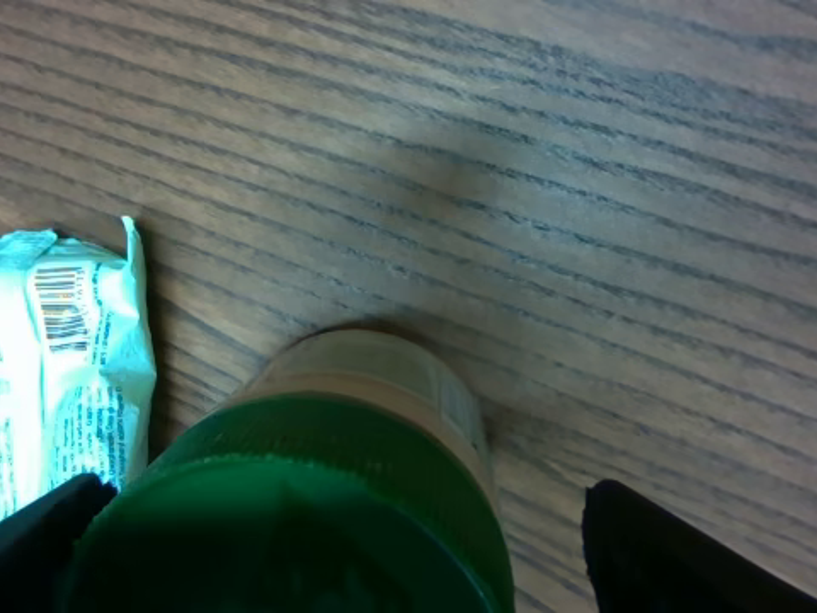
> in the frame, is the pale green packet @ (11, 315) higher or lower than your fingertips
In the frame, the pale green packet @ (11, 315) appears higher than the fingertips.
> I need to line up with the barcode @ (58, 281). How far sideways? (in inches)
The left/right displacement of the barcode @ (58, 281) relative to the tool tip is 3.0 inches left.
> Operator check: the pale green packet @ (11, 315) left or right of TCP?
For alignment with the pale green packet @ (11, 315), the direction of travel is left.
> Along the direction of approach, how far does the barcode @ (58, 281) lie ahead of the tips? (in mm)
Ignoring sideways offset, the barcode @ (58, 281) is ahead of the fingertips along the gripper's pointing direction by 57 millimeters.
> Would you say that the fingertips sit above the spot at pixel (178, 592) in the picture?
Yes.
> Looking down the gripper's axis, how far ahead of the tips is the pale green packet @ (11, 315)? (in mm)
The approach-axis offset between the TCP and the pale green packet @ (11, 315) is 55 millimeters.
